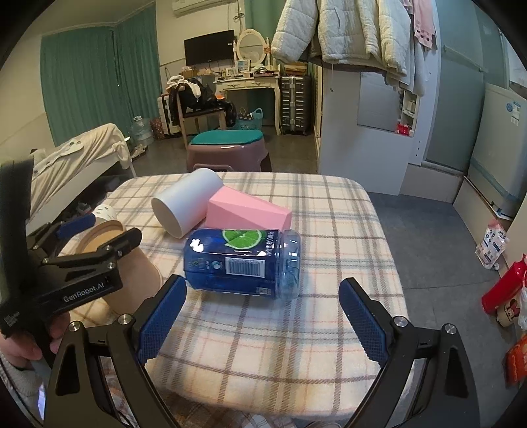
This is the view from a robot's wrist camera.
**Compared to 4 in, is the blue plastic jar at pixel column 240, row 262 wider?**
No

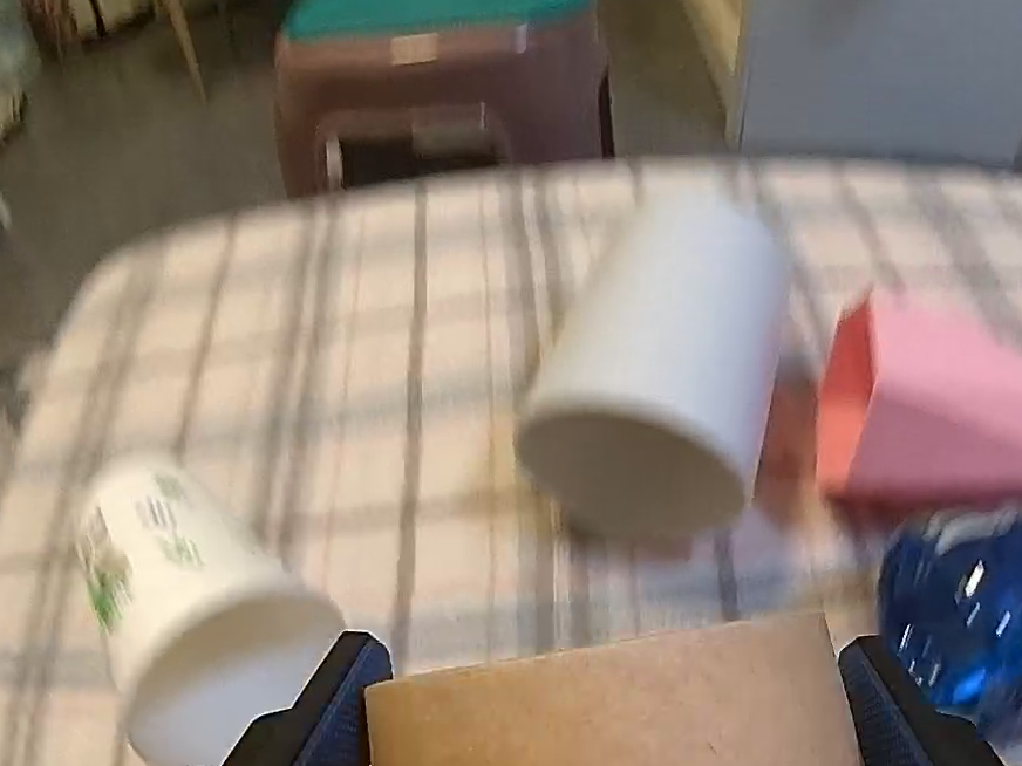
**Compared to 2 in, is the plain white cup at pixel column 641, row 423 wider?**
Yes

